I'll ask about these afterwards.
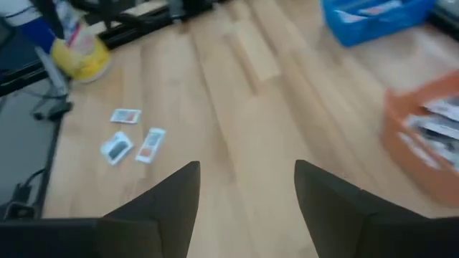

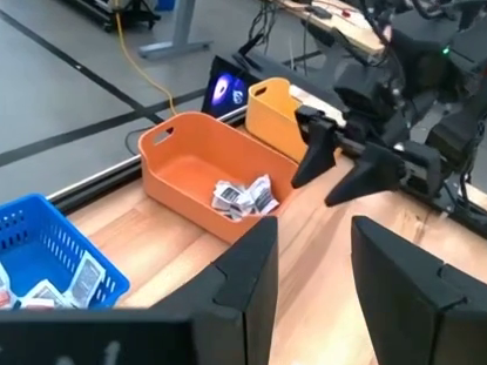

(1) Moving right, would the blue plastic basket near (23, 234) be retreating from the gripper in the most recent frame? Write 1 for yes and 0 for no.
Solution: 0
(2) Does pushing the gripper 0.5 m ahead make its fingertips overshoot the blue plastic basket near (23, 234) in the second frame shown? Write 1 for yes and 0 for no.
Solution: 1
